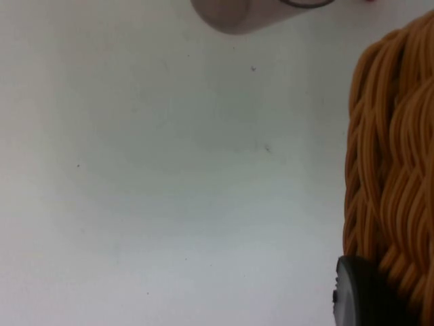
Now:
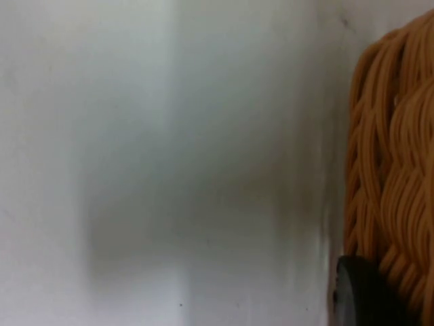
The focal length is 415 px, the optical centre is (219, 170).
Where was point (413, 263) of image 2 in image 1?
on the gripper
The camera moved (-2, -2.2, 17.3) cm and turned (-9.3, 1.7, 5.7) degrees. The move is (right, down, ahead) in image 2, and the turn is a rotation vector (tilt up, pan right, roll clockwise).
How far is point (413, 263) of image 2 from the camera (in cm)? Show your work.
Match in image 1: it moves with the camera, so can't triangulate
Depth ≈ 9.0 cm
